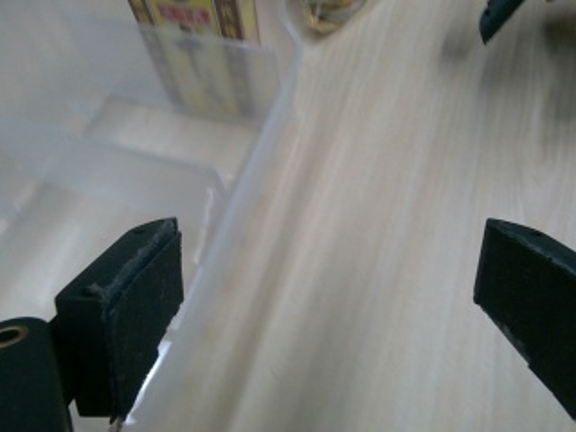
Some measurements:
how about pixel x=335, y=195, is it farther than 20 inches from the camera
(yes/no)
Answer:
no
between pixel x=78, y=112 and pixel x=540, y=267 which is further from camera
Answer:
pixel x=78, y=112
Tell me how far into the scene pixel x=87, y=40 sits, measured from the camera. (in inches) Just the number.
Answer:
9.0
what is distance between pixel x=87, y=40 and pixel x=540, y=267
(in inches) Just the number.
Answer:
10.0
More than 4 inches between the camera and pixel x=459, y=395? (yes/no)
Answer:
yes
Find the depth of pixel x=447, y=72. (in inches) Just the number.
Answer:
10.8
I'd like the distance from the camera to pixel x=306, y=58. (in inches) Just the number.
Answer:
11.3
